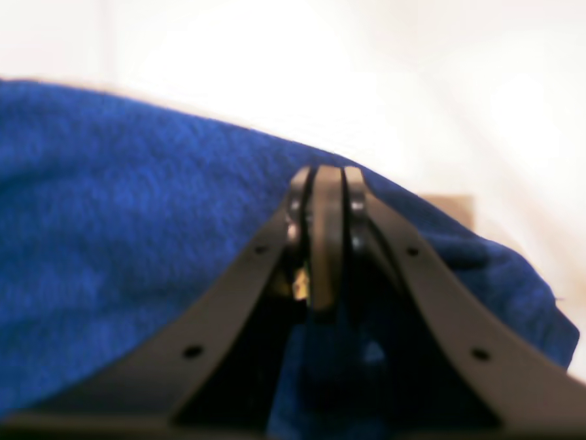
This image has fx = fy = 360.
### Where along the depth axis is the surface at (496, 213), counting from the camera?
approx. 4.0 inches

### Where along the depth axis is the surface at (101, 188), counting from the camera?
approx. 4.6 inches

### Where along the depth axis is the surface at (333, 97), counting from the camera?
approx. 4.2 inches

### Where along the depth axis is the surface at (423, 279), counting from the camera?
approx. 2.8 inches

### Where along the depth axis is the surface at (545, 200), counting from the camera?
approx. 3.9 inches

### Where along the depth axis is the surface at (526, 18), counting from the camera?
approx. 3.7 inches

### Distance between the surface at (101, 188) and the surface at (333, 97) please
approx. 3.0 inches

